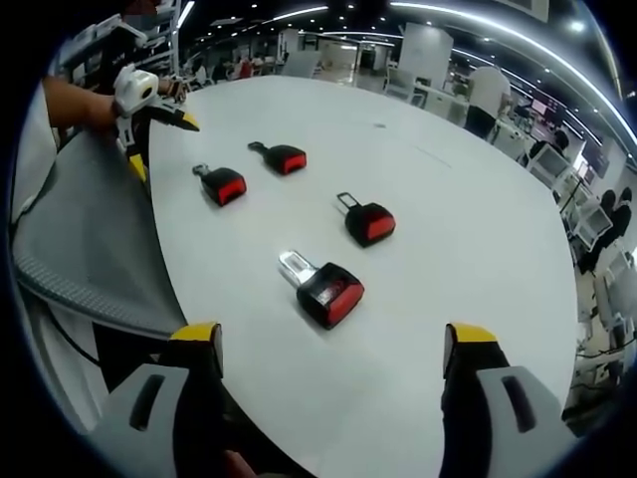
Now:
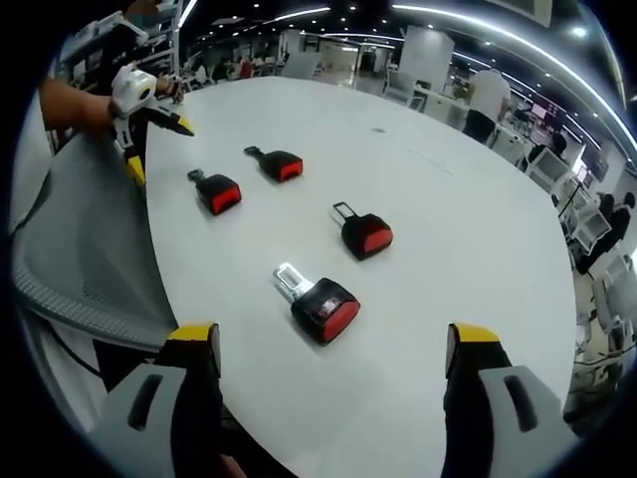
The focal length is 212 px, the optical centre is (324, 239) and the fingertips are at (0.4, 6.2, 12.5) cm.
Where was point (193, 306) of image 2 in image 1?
[198, 294]
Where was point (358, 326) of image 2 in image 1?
[363, 310]
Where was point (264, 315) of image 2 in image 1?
[269, 300]
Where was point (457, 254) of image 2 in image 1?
[459, 243]
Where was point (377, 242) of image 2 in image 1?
[380, 229]
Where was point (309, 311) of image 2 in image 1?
[315, 294]
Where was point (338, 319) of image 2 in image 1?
[343, 301]
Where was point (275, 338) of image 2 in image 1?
[280, 323]
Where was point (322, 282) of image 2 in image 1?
[328, 266]
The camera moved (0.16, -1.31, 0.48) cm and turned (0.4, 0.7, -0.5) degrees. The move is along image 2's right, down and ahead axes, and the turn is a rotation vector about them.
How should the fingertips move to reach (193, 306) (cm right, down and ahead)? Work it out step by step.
In image 1: (198, 294)
Lens distortion: too large to triangulate
Estimated depth ~ 18.4 cm
Right of the camera ~ -13.8 cm
Down from the camera ~ 7.0 cm
Offset = (right, down, depth) - fingertips = (-13.8, 7.0, 18.4) - (0.4, 6.2, 12.5) = (-14.2, 0.8, 5.9) cm
If I closed now, would that point be between the fingertips? no
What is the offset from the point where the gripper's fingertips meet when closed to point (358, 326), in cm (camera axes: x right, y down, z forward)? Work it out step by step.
In image 1: (363, 310)
Lens distortion: too large to triangulate
Estimated depth ~ 19.7 cm
Right of the camera ~ 3.4 cm
Down from the camera ~ 8.6 cm
Offset = (right, down, depth) - fingertips = (3.4, 8.6, 19.7) - (0.4, 6.2, 12.5) = (3.0, 2.4, 7.2) cm
If I closed now, would that point be between the fingertips? no
